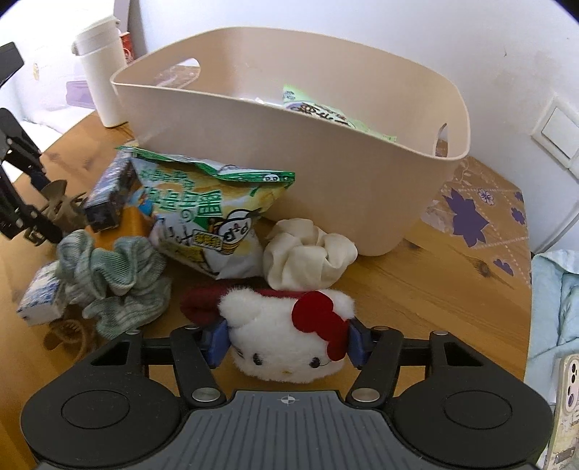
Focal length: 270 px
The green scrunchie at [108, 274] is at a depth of 13 centimetres.
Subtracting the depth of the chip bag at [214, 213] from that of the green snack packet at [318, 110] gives 8 centimetres.
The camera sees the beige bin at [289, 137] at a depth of 13 centimetres.
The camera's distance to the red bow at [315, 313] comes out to 11 centimetres.
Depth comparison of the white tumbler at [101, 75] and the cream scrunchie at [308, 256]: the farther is the white tumbler.
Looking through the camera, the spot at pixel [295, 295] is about 12 centimetres away.
